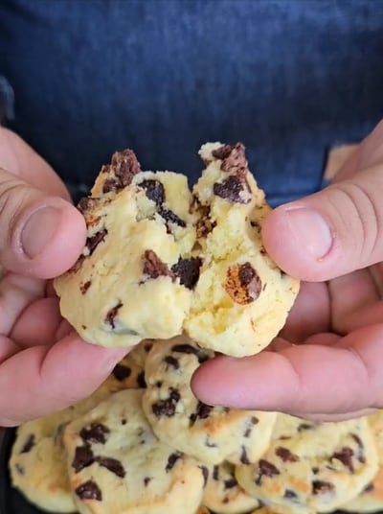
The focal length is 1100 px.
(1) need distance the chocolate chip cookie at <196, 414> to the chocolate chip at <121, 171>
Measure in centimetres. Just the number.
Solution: 9.6
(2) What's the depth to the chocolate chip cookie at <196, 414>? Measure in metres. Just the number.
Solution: 0.392
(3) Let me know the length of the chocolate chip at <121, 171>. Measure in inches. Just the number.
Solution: 0.6
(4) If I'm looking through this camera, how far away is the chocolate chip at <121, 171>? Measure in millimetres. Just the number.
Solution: 351
